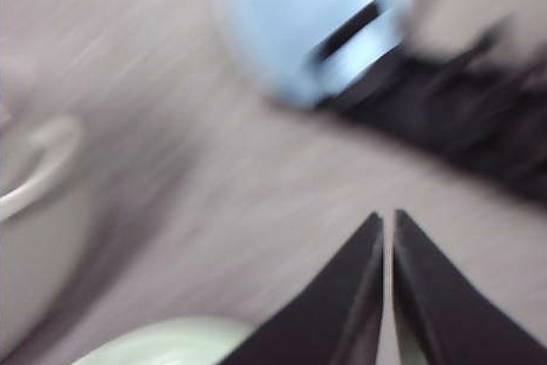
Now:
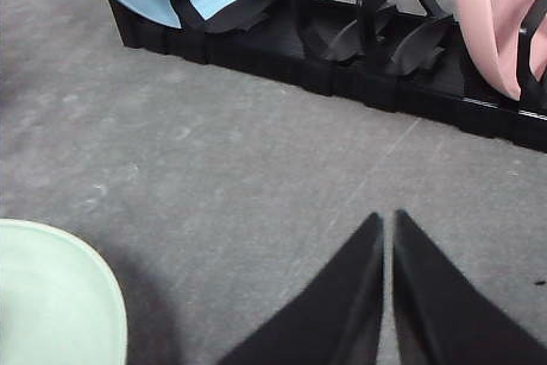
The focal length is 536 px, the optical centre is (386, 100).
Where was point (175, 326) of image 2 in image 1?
out of view
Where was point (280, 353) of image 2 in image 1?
on the gripper
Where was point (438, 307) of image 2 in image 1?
on the gripper
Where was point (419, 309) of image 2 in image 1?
on the gripper
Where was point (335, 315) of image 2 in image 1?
on the gripper
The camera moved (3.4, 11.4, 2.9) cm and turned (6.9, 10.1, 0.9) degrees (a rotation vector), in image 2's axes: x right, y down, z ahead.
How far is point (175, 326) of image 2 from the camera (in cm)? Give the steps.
In image 1: out of view, so can't triangulate
Depth ≈ 23.9 cm
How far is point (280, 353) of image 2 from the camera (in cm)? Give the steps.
In image 1: it moves with the camera, so can't triangulate
Depth ≈ 7.0 cm
